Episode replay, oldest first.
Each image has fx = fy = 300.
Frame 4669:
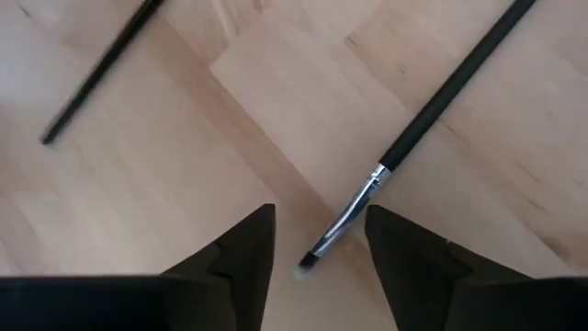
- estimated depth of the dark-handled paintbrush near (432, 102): 9.8 cm
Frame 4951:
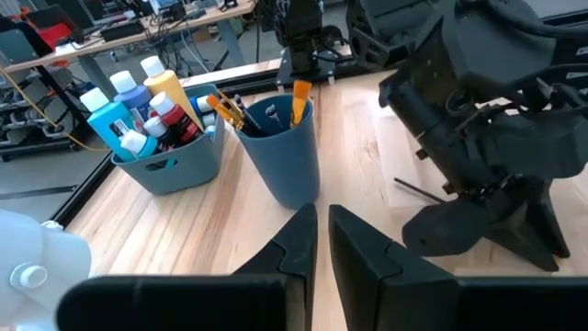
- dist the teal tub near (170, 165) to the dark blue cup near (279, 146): 19.9 cm
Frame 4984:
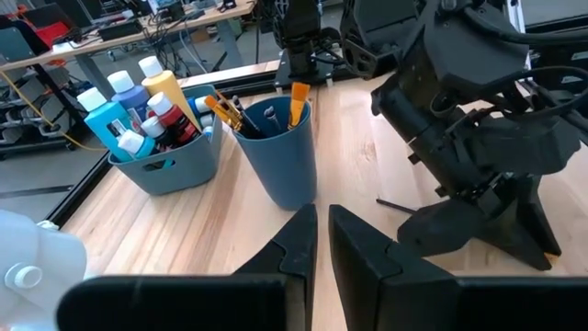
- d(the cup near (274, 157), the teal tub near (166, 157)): 18.3 cm
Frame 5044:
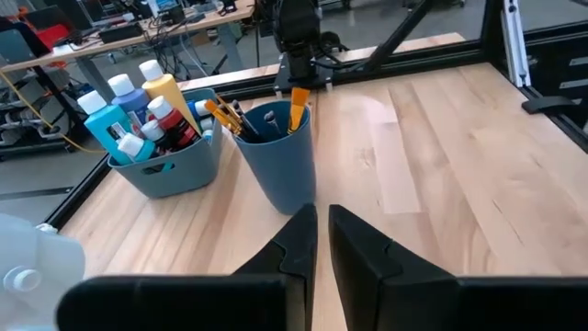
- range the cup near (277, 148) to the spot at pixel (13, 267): 23.7 cm
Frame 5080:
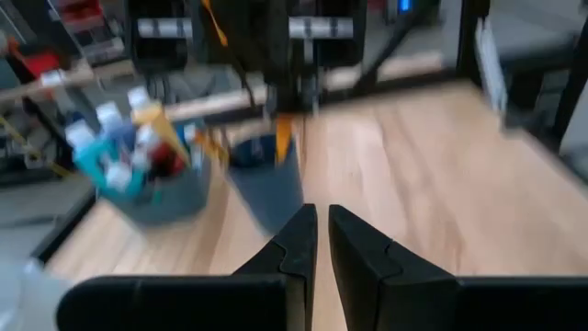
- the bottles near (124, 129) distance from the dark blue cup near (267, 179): 26.5 cm
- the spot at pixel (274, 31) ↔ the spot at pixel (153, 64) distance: 10.7 cm
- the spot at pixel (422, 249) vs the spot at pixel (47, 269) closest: the spot at pixel (422, 249)
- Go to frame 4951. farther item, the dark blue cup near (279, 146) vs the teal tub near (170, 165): the teal tub
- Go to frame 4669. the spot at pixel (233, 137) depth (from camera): 11.5 cm
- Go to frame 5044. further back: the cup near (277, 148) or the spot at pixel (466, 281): the cup near (277, 148)
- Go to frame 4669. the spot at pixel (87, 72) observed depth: 13.2 cm
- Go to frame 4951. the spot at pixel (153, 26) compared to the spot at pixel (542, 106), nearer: the spot at pixel (542, 106)
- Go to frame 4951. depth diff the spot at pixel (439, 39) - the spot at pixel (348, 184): -17.2 cm
